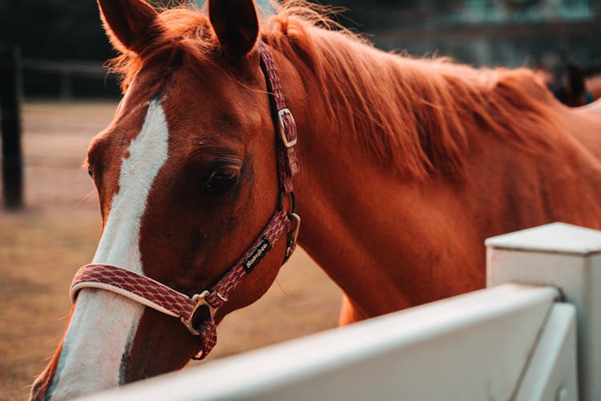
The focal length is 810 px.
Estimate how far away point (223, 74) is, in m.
0.973
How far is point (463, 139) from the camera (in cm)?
121.5
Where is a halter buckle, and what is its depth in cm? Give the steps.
Position in the image: (292, 234)
Opposite edges: (287, 260), (296, 213)
Size in pixels = sqrt((296 - 287)**2 + (260 - 213)**2) = 48 px
Actual size ~ 6.0 cm
Depth = focal length * actual size / size in pixels = 810 * 6.0 / 48 = 101.2 cm
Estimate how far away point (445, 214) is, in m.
1.176
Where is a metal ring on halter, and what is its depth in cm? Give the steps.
Position in the image: (196, 308)
Opposite edges: (191, 332), (207, 290)
Size in pixels = sqrt((207 - 191)**2 + (332 - 290)**2) = 45 px
Actual size ~ 5.1 cm
Depth = focal length * actual size / size in pixels = 810 * 5.1 / 45 = 91.8 cm
